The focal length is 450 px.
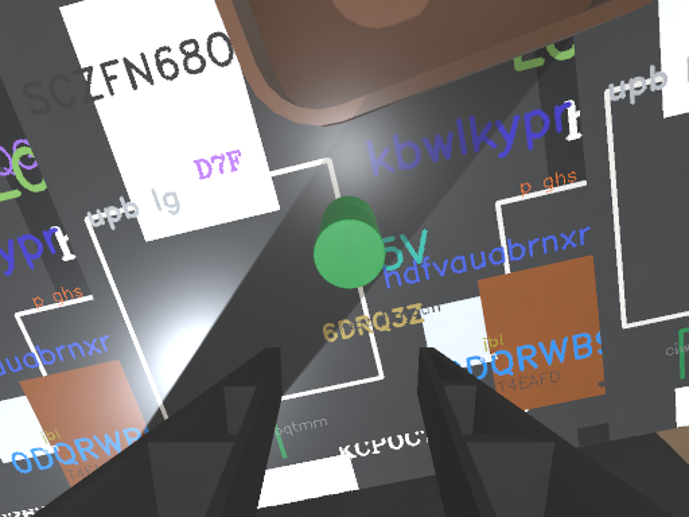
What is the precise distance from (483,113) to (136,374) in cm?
29.9

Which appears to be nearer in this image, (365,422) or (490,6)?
(490,6)

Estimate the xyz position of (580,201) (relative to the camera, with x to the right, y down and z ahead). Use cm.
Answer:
(15.3, -3.7, 29.3)

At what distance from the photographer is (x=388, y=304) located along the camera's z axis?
1.028 feet

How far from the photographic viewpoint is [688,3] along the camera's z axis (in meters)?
0.26

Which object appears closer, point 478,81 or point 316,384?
point 478,81

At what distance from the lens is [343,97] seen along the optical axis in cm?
27.3

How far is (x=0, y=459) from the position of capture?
1.149ft

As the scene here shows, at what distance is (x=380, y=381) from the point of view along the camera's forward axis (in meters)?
0.33

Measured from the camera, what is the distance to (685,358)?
12.75 inches

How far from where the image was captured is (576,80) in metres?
0.27

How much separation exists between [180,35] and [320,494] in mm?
341

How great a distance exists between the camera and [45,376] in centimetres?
33.0

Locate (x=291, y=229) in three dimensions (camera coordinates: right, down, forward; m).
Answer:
(-0.035, -0.019, 0.299)

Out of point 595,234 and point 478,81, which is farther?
point 595,234

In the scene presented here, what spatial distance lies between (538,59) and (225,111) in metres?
0.19

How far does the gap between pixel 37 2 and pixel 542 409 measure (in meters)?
0.42
